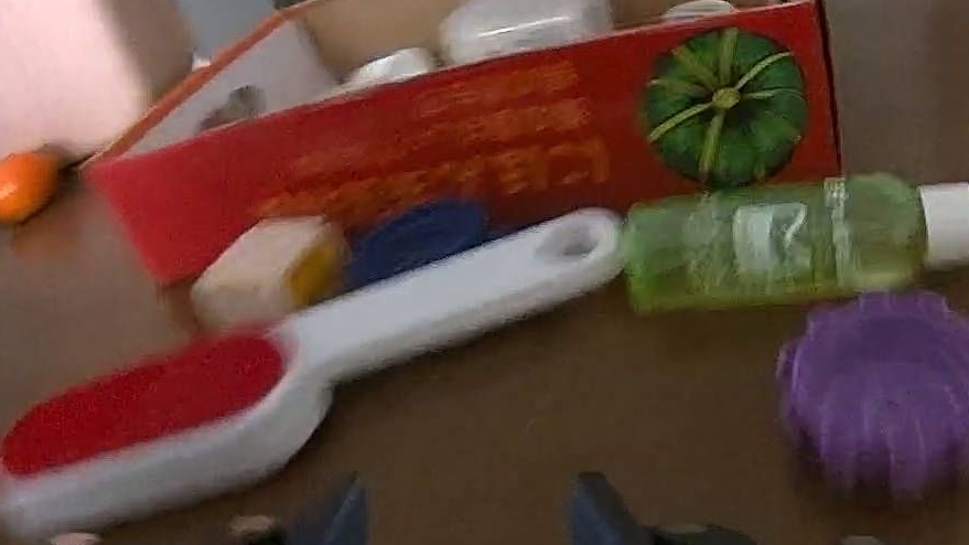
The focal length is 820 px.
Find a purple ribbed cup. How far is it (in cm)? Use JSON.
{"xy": [891, 395], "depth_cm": 16.4}
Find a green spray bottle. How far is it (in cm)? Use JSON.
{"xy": [797, 241], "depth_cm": 21.4}
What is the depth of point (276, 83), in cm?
49.8
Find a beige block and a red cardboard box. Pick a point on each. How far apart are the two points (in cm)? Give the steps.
Beige block: at (268, 268), depth ≈ 29.3 cm
Red cardboard box: at (466, 152), depth ≈ 29.9 cm
Difference in the image plane ≈ 8.4 cm
Depth difference = 29.9 − 29.3 = 0.6 cm
Total distance = √(difference in the image plane² + depth difference²) = √(8.4² + 0.6²) = 8.4 cm
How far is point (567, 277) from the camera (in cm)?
24.6
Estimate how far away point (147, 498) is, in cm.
24.3
